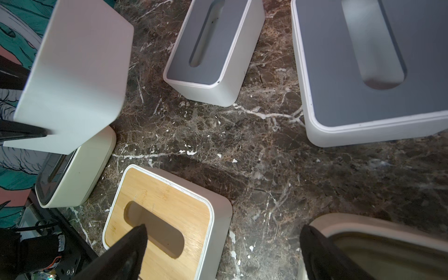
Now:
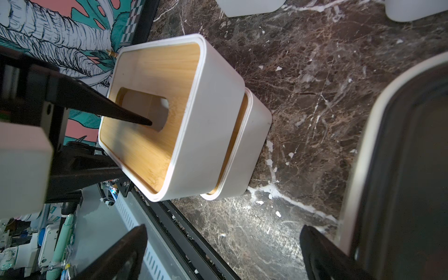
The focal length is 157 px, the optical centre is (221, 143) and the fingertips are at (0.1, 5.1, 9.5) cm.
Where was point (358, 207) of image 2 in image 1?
out of view
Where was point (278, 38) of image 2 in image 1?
[232, 132]
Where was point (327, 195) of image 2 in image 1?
out of view
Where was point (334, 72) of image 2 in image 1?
[278, 175]
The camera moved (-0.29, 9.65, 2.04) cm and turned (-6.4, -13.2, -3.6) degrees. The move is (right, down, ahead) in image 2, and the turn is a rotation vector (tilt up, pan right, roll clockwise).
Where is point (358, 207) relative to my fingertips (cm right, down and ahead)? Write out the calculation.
Match in image 1: out of view, so can't triangulate
Depth ≈ 9.2 cm
Right of the camera ≈ 8.0 cm
Down from the camera ≈ 3.5 cm
Offset = (right, down, depth) − fingertips = (8.0, 3.5, 9.2) − (0.1, 5.1, 9.5) = (7.9, -1.6, -0.3) cm
Would the fingertips close on that exact spot? no
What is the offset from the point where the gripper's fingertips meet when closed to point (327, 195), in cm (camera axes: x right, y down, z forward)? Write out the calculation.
Match in image 1: out of view, so can't triangulate
Depth ≈ 15.9 cm
Right of the camera ≈ 10.7 cm
Down from the camera ≈ 4.9 cm
Offset = (right, down, depth) − fingertips = (10.7, 4.9, 15.9) − (0.1, 5.1, 9.5) = (10.6, -0.2, 6.4) cm
Would the fingertips close on that exact spot? no
